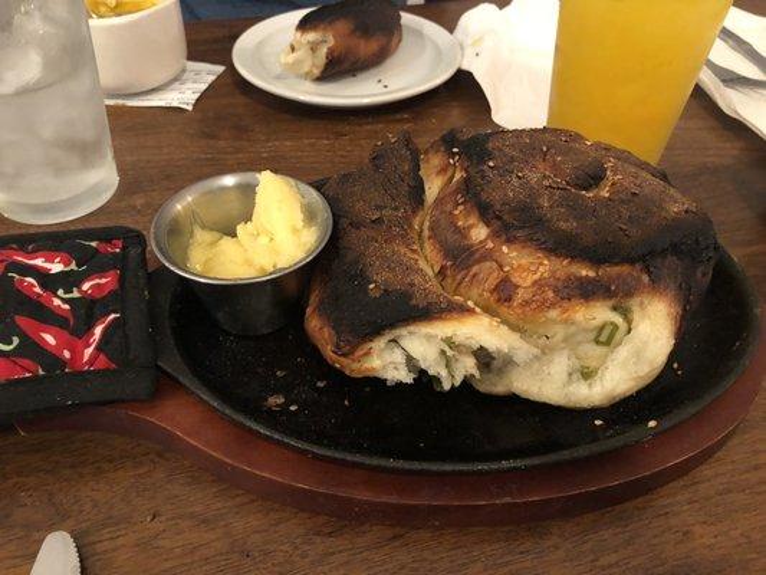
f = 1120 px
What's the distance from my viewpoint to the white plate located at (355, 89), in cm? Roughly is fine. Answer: The white plate located at (355, 89) sits about 69 centimeters away.
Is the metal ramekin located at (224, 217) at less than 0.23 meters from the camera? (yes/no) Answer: No
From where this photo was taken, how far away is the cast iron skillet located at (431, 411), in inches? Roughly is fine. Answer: Somewhere near 18 inches.
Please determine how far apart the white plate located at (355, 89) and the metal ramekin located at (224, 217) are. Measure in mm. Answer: roughly 204 millimeters
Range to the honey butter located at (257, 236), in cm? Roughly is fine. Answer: 49 centimeters from the camera.
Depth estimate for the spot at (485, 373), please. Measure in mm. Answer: 463 millimeters or so.
